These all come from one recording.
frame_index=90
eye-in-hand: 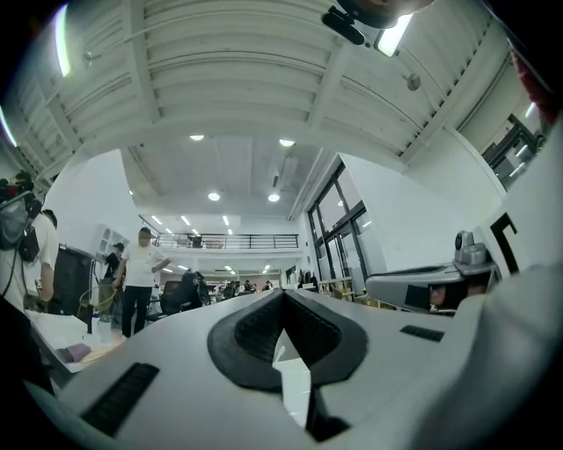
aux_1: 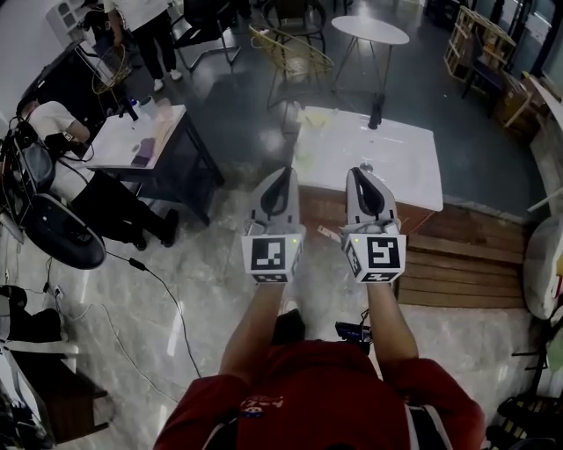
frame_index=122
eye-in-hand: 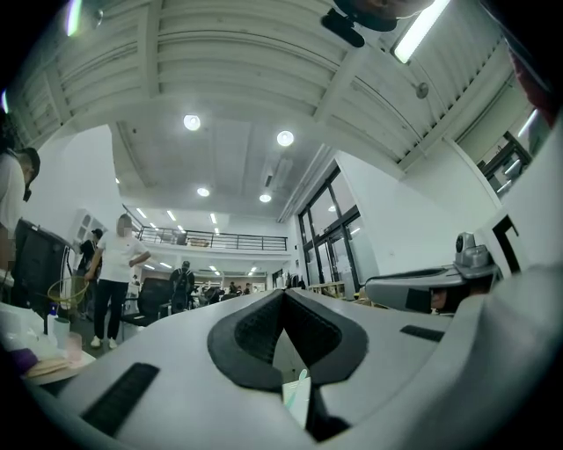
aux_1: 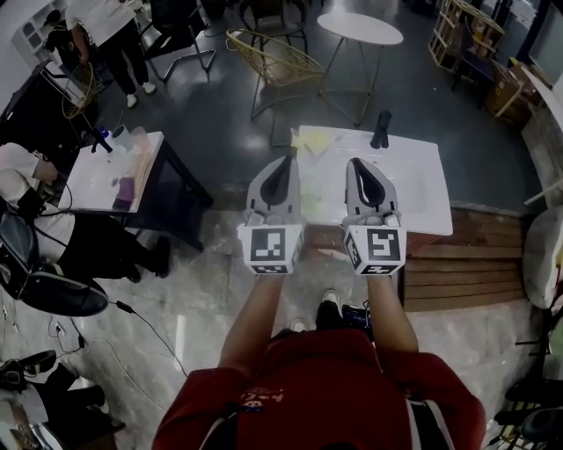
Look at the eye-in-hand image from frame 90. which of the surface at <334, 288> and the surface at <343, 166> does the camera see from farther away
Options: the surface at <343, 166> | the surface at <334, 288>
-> the surface at <343, 166>
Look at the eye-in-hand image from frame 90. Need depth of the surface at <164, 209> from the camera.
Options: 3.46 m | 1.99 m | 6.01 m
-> 6.01 m
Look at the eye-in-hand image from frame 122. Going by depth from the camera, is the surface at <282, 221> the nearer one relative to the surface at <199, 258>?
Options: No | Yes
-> No
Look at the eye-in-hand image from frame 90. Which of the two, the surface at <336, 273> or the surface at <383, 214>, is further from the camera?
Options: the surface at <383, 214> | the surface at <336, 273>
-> the surface at <336, 273>
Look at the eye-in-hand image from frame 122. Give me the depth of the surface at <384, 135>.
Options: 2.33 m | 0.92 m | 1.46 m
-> 1.46 m
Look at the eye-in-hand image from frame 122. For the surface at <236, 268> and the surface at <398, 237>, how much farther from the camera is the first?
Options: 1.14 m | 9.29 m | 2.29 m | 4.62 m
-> 4.62 m
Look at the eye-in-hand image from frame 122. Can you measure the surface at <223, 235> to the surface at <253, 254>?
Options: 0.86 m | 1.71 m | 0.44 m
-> 1.71 m
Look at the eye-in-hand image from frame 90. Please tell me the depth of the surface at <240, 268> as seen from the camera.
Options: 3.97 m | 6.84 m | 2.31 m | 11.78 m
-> 6.84 m
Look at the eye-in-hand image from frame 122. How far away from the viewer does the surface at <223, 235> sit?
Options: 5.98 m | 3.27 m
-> 5.98 m
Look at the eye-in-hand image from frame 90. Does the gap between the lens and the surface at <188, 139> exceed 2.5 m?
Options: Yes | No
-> Yes
